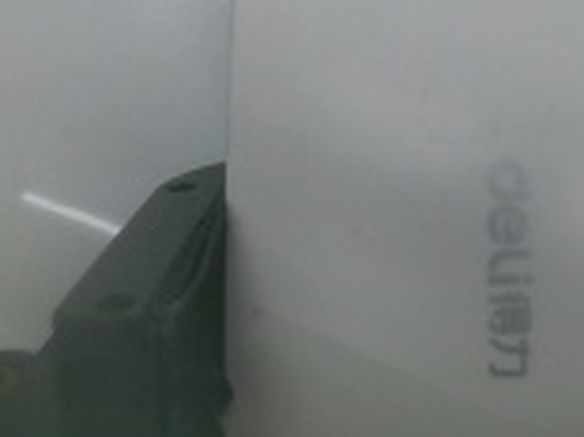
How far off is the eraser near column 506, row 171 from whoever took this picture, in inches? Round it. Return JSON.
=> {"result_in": 3}
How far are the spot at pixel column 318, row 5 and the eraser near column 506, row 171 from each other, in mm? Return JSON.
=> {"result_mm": 27}
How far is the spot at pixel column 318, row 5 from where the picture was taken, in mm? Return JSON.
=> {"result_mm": 89}
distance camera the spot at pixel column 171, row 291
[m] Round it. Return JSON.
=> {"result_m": 0.08}
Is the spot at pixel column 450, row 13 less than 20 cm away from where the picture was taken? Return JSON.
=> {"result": true}
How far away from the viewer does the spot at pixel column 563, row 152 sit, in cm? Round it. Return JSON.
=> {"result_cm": 8}
